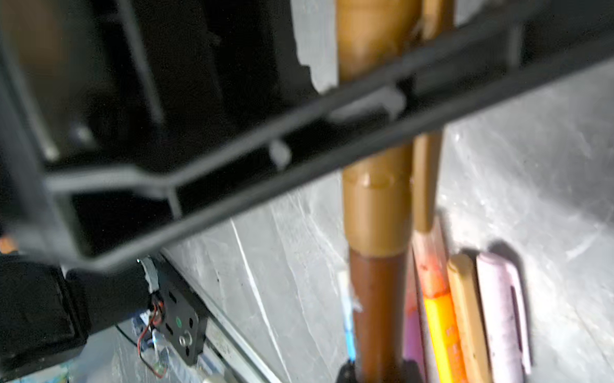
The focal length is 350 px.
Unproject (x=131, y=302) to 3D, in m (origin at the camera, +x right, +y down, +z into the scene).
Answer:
(-0.166, 0.102, 0.387)

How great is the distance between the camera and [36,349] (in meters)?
0.338

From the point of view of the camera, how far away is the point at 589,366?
5.00 inches

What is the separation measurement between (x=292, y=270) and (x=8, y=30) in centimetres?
22.5

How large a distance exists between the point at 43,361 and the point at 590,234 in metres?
0.409

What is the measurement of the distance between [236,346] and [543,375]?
0.835 ft

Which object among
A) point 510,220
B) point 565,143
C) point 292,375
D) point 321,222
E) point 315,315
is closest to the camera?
point 565,143

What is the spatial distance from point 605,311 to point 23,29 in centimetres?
17.7

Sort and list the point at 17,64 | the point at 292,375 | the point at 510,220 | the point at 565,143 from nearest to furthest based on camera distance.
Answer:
1. the point at 17,64
2. the point at 565,143
3. the point at 510,220
4. the point at 292,375

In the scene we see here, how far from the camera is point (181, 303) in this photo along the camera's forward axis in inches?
14.44

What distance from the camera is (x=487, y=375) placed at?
0.148 m

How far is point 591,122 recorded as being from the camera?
0.112 metres

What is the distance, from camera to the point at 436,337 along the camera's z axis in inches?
6.41

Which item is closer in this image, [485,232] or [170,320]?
[485,232]

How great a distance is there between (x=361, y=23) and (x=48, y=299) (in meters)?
0.394

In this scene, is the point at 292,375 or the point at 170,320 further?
the point at 170,320

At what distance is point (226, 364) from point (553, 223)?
31.2 cm

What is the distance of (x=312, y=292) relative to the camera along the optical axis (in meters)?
0.245

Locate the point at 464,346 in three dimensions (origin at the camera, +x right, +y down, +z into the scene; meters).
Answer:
(0.074, 0.069, 0.155)

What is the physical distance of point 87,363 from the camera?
674 millimetres

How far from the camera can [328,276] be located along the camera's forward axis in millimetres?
230

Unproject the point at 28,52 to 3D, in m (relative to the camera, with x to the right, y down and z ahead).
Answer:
(-0.030, -0.014, 0.045)

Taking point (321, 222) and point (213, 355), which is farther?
point (213, 355)
